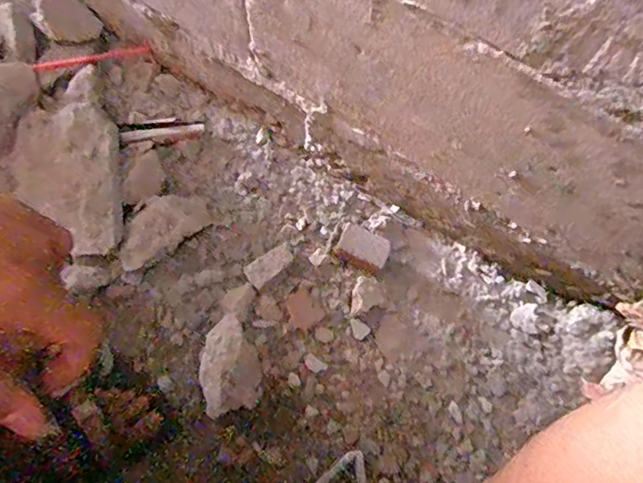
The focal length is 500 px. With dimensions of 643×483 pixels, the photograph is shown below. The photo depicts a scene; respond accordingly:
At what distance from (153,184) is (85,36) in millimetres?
235

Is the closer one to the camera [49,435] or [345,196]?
[49,435]

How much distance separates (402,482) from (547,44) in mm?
501

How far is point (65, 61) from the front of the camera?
693 millimetres

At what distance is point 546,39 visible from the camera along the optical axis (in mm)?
311

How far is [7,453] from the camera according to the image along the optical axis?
53.8 cm

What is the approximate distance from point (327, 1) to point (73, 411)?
518 mm

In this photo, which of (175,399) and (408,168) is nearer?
(408,168)

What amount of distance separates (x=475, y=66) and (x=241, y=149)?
15.42 inches

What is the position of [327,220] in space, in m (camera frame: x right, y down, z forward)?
(0.008, -0.029, 0.683)

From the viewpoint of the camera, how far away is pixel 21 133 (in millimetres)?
631

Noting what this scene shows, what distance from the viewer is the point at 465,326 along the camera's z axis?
0.640 meters

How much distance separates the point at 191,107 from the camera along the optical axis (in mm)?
706

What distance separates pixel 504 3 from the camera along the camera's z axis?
0.305 meters

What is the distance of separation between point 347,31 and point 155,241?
0.364 metres

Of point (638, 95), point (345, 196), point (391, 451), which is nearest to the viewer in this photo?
point (638, 95)

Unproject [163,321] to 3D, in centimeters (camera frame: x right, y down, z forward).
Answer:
(-20.0, 10.1, 63.6)

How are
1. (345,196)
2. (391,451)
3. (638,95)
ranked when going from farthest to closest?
(345,196)
(391,451)
(638,95)

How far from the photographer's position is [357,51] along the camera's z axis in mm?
421

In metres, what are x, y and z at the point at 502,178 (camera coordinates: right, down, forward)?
(0.166, -0.058, 0.460)

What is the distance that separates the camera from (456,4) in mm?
326

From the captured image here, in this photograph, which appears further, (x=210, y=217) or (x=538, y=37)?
(x=210, y=217)

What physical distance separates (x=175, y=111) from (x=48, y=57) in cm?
18.2
